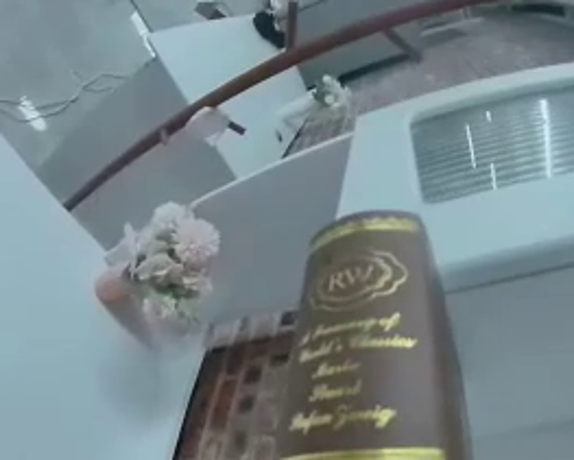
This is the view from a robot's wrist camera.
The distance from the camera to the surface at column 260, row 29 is 167.1 cm.
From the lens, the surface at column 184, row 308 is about 44.3 cm away.
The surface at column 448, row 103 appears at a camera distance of 31.2 cm.
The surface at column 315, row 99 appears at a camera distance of 150.3 cm.
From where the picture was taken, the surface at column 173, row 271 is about 42.9 cm away.
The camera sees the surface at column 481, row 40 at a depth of 189.2 cm.
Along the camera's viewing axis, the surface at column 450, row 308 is 15.2 cm out.
